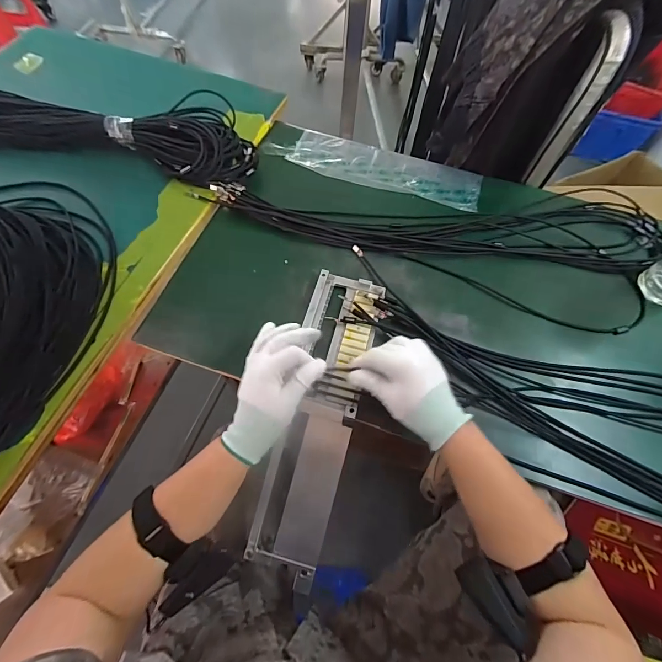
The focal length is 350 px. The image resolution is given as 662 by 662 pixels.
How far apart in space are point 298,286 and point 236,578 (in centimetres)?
43.3

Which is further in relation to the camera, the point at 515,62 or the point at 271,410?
the point at 515,62

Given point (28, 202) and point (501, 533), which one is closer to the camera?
point (501, 533)

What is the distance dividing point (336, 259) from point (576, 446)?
406 mm

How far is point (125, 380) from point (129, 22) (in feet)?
7.10

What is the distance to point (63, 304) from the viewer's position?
45.2 cm

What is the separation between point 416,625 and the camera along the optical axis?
0.40m

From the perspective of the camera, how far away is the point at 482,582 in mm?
330

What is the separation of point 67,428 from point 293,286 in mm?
534

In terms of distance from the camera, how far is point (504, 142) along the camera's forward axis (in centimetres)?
63.3

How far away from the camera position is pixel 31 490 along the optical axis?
0.68 m

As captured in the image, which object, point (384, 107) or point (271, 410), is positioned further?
point (384, 107)

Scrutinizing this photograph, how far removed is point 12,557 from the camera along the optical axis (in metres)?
0.64

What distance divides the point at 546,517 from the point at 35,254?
24.86 inches

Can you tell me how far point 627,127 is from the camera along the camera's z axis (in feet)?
5.30

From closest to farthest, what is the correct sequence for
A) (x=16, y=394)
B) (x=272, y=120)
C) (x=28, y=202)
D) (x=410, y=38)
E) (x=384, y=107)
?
1. (x=16, y=394)
2. (x=28, y=202)
3. (x=272, y=120)
4. (x=410, y=38)
5. (x=384, y=107)

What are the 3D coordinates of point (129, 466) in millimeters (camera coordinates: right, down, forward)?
(-433, 291, 758)

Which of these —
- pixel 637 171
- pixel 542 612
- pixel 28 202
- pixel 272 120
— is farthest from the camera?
pixel 637 171

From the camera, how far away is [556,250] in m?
0.57

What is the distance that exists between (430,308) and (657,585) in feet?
1.76

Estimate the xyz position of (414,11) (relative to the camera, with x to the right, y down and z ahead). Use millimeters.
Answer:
(262, -1009, 1117)

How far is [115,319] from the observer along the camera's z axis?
474mm

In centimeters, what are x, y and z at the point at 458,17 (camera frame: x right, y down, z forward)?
(28.5, -70.2, 79.1)
